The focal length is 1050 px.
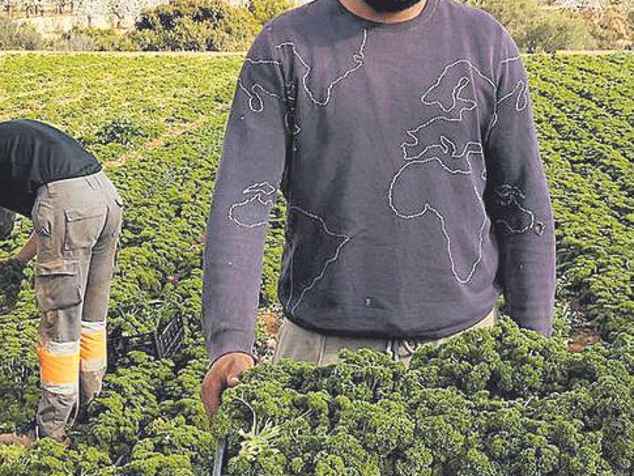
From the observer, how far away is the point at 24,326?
6175 mm

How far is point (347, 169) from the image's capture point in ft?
7.50

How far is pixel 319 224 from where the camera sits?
7.65ft

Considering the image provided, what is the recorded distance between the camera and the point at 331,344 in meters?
2.36

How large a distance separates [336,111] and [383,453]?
0.85 metres

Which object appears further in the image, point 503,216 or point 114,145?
point 114,145

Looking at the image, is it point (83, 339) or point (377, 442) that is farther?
point (83, 339)

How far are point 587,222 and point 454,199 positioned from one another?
25.3 feet

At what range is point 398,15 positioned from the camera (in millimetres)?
2312

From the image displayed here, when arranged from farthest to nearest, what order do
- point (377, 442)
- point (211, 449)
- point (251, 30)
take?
point (251, 30) → point (211, 449) → point (377, 442)

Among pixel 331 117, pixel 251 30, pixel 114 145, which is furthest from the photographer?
pixel 251 30

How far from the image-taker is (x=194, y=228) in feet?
28.9

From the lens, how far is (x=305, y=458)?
168cm

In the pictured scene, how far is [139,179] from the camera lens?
11.2 m

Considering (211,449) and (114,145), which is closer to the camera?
(211,449)

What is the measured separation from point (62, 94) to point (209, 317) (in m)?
20.0

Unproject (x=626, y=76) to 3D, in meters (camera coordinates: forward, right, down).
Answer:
(24.46, 6.86, -3.62)

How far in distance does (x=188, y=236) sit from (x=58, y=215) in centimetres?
381

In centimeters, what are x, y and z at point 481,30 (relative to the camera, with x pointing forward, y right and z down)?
(237, 36, -46)

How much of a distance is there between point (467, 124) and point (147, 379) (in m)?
3.55

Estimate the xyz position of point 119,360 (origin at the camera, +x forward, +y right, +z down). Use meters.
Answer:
(5.99, -1.14, 0.71)

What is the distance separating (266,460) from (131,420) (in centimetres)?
348

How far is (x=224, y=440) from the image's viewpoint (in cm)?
178
